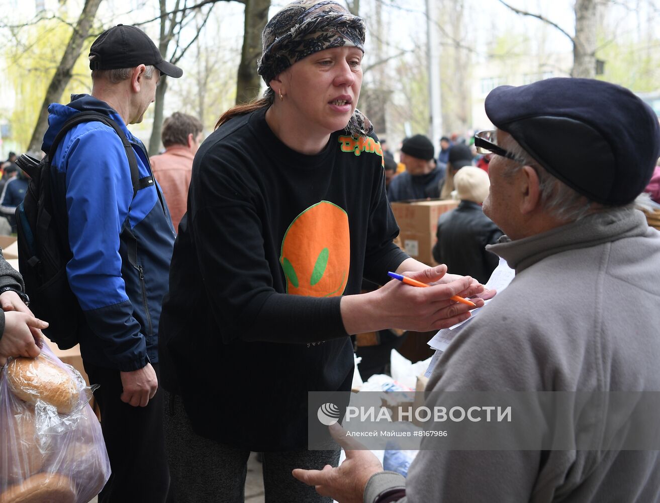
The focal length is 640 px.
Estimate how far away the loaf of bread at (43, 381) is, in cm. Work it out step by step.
Opposite edges: (6, 369), (80, 393)
Physical size ≈ 22.5 cm
Apparent size = sqrt((80 - 6)^2 + (393 - 369)^2) = 78 px
Distance = focal length * physical size / apparent size = 640 * 22.5 / 78 = 184.6 cm
